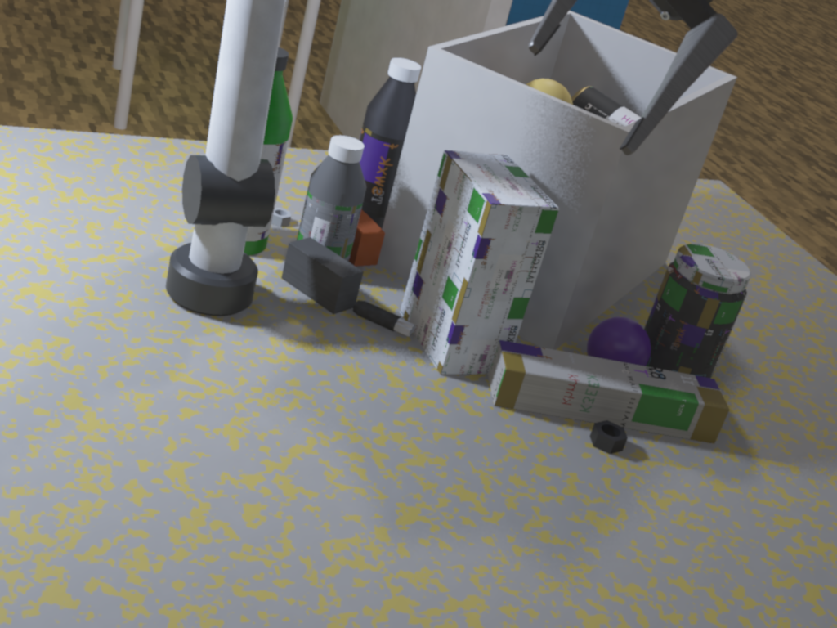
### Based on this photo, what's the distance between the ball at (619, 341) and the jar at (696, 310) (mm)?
75 mm

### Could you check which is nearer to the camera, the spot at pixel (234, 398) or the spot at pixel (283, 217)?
the spot at pixel (234, 398)

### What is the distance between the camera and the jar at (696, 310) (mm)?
1095 mm

